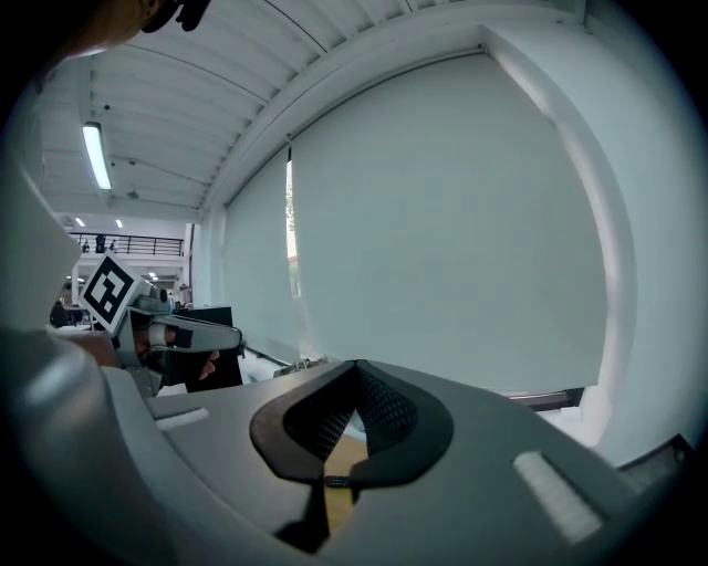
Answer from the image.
Of the surface at (221,293) and the surface at (370,173), which one is farther from the camera?
the surface at (221,293)

Of the surface at (347,129) and the surface at (291,339), which one is farther from the camera?
the surface at (291,339)

Of the surface at (302,286) and the surface at (436,326), which one is farther from the camera?
the surface at (302,286)

Say the depth of the surface at (347,311). (Unit: centimetres)
95 centimetres

Measure how far the surface at (221,293) and the surface at (291,339) are from each other. (Unit: centimetres)
179 centimetres

